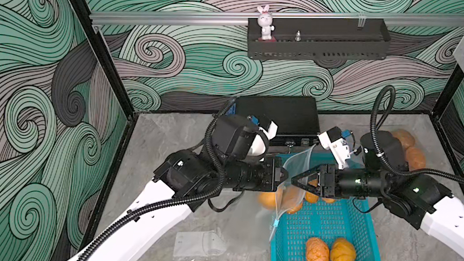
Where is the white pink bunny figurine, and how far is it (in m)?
(264, 19), 0.905 m
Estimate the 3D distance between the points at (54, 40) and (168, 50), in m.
0.327
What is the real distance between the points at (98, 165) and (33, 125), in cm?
31.0
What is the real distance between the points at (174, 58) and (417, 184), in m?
0.880
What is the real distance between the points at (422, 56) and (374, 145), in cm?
71.0
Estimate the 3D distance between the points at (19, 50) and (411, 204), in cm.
87.3
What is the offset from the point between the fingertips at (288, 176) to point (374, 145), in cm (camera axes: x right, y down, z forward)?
13.7, -6.8, -13.8
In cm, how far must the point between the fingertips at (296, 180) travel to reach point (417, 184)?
24.9
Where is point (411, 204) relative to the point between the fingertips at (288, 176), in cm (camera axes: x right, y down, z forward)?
19.0, 2.6, -16.0
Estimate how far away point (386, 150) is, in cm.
54.7
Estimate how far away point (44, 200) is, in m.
0.816
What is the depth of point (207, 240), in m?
0.910
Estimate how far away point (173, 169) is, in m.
0.472
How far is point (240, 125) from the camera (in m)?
0.502
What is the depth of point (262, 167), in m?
0.597
